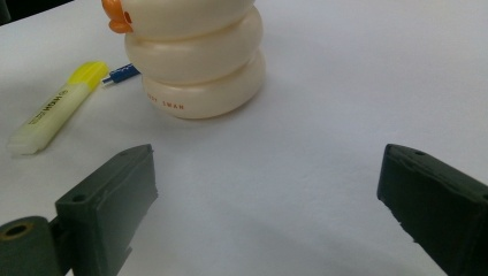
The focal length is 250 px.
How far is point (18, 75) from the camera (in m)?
0.288
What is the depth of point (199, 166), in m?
0.165
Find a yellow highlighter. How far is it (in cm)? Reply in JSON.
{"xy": [55, 108], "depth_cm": 20.7}
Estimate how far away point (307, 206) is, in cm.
13.7
